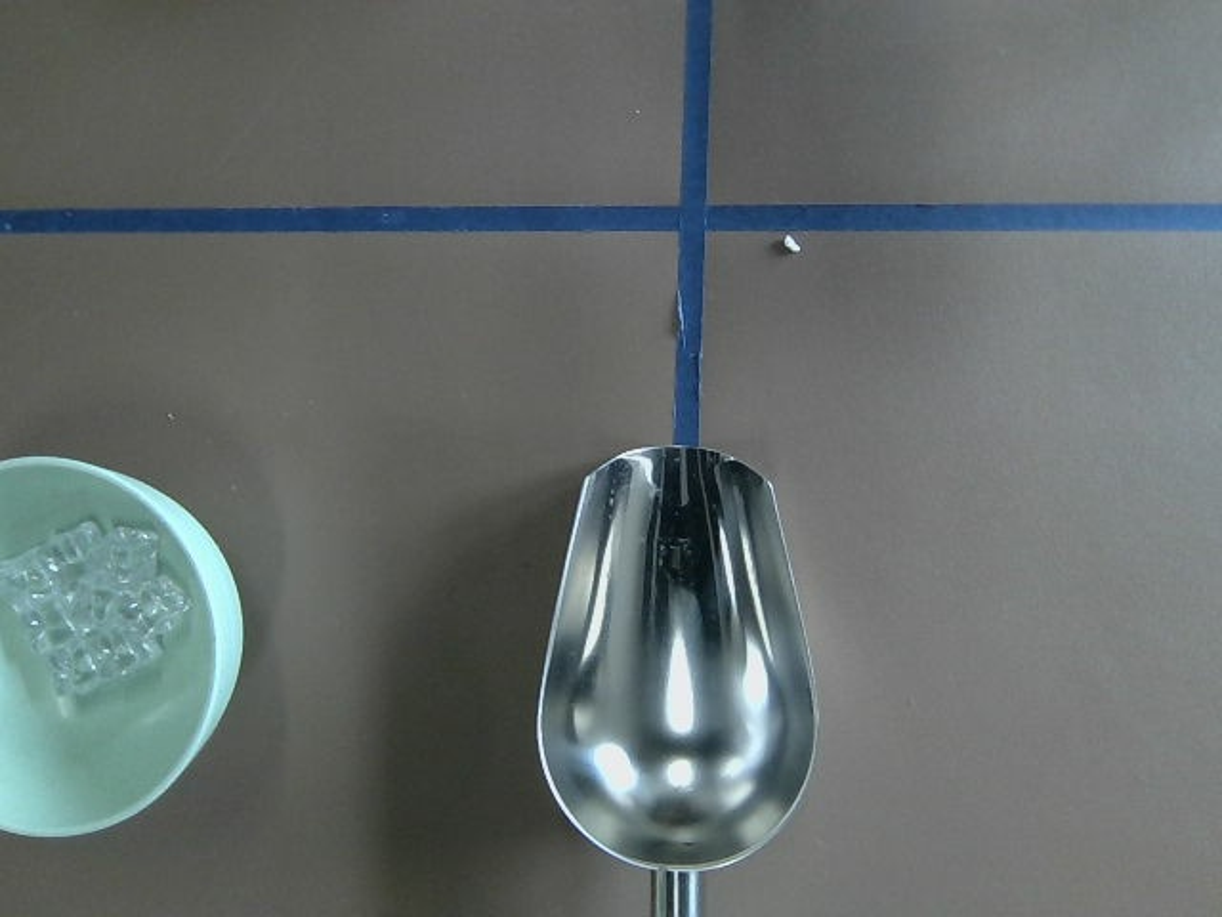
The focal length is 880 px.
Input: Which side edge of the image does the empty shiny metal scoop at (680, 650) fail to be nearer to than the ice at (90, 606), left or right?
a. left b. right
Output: a.
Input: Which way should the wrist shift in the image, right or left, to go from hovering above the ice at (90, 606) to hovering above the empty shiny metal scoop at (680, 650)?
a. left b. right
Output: b.
